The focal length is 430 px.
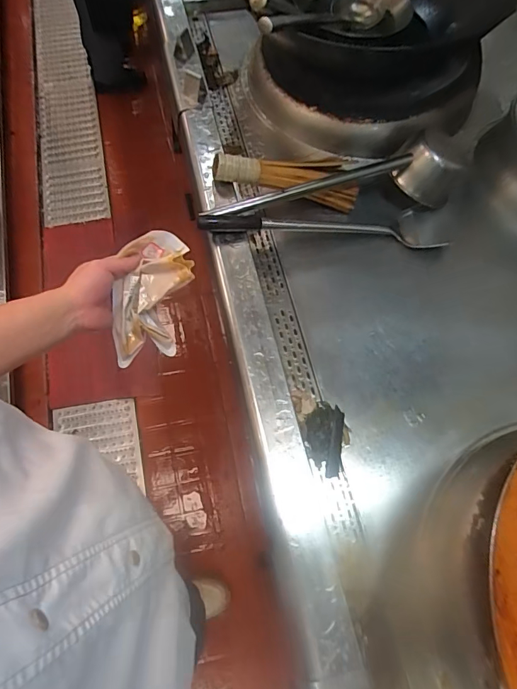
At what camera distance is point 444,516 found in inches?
25.93

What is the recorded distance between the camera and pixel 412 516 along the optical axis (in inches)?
26.89

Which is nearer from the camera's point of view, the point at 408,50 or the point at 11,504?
the point at 11,504

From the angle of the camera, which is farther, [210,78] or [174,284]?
[210,78]

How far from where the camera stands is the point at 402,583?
64.2 centimetres

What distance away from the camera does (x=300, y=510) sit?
2.083 feet

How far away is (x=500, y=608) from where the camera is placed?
0.43 meters

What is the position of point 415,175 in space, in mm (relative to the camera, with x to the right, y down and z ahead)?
(313, -342, 908)

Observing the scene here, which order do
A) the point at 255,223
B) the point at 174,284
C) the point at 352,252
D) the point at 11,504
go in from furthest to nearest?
the point at 352,252 > the point at 255,223 > the point at 174,284 > the point at 11,504

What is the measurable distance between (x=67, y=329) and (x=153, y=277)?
12.9 centimetres

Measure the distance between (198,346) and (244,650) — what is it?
3.141 feet

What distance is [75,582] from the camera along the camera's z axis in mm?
241

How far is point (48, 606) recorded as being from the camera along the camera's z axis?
0.693 feet

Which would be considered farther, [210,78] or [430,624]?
[210,78]

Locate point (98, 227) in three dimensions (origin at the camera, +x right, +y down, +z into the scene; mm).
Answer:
(-692, -502, 1803)

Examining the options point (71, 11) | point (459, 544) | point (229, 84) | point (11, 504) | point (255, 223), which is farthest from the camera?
point (71, 11)

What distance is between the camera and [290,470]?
2.134 ft

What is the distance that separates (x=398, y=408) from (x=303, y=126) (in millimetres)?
673

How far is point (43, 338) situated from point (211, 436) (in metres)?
0.98

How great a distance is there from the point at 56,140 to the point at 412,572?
2.21 metres

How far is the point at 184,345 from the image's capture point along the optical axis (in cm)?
157.7

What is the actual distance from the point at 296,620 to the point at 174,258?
1.632 ft

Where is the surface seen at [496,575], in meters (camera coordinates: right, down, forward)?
(0.234, 0.230, 0.440)
